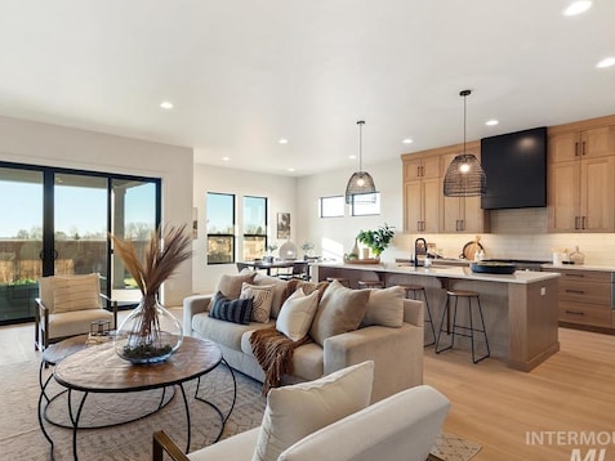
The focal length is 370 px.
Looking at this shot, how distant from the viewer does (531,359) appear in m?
3.92

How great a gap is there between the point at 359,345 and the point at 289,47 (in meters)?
2.54

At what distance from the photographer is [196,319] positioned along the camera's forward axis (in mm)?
3799

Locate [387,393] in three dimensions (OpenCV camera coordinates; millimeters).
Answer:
(583, 1222, 2841)

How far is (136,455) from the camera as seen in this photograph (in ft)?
7.00

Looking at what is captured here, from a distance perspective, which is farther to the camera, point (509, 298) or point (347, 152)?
point (347, 152)

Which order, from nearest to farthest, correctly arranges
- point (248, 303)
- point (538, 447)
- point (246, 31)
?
point (538, 447) < point (246, 31) < point (248, 303)

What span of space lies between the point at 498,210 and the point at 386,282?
3052mm

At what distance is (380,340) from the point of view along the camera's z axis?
278 centimetres

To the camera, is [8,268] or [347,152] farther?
[347,152]

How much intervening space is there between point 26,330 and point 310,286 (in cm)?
419

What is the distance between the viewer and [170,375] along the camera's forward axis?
209 centimetres

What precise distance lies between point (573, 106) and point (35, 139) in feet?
23.9

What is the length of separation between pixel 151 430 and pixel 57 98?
3.99 meters

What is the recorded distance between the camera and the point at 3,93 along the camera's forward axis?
158 inches

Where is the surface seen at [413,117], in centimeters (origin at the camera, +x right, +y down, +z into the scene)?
(144, -157, 537)

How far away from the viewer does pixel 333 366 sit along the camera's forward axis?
258 cm

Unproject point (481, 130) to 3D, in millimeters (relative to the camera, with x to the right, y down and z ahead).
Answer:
(2684, -1562, 6138)

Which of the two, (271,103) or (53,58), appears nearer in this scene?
(53,58)

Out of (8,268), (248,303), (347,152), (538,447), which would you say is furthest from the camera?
(347,152)

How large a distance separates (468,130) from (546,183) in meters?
1.40

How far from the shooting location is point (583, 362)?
412 cm

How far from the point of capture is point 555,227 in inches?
238
